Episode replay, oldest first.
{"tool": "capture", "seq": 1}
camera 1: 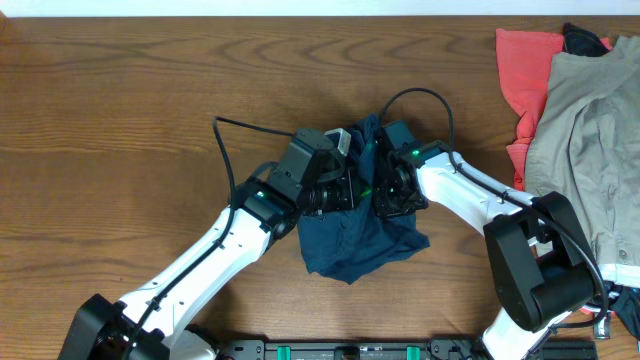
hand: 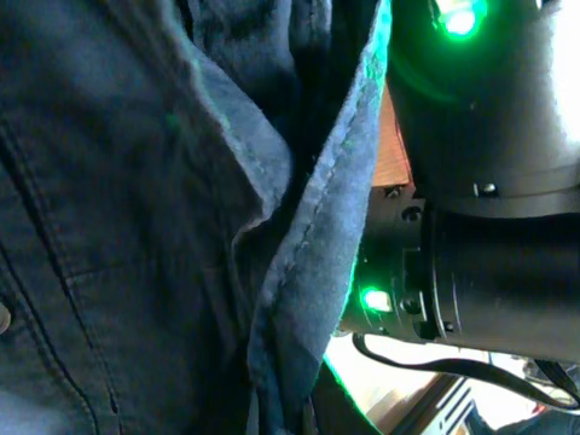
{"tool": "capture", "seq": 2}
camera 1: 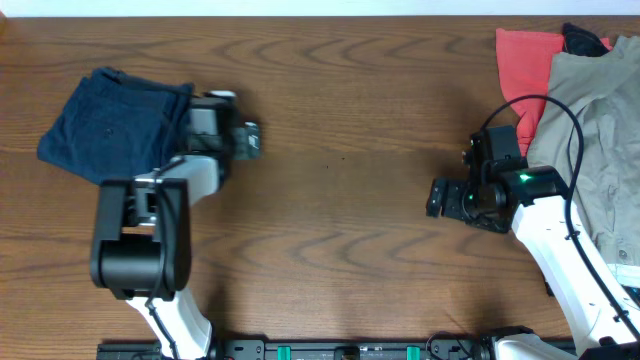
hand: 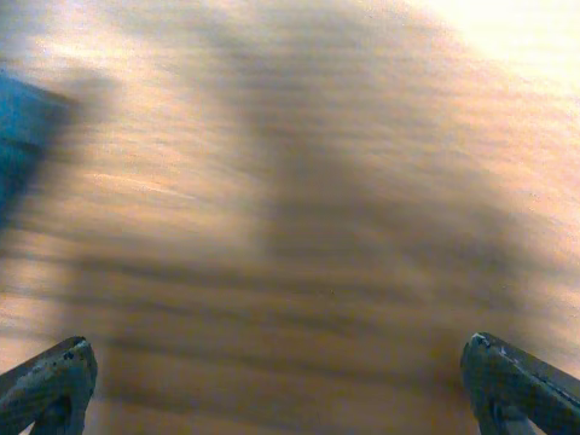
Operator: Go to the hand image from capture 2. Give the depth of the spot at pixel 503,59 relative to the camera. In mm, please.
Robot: 122 millimeters
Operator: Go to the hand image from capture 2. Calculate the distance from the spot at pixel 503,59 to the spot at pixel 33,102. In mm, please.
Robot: 147 millimeters
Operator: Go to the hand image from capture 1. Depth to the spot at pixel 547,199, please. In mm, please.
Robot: 75 millimeters
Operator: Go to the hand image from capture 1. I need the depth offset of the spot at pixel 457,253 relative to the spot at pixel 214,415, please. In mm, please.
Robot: 41 millimeters
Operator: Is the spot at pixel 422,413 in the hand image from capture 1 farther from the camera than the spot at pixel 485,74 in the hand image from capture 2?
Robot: yes
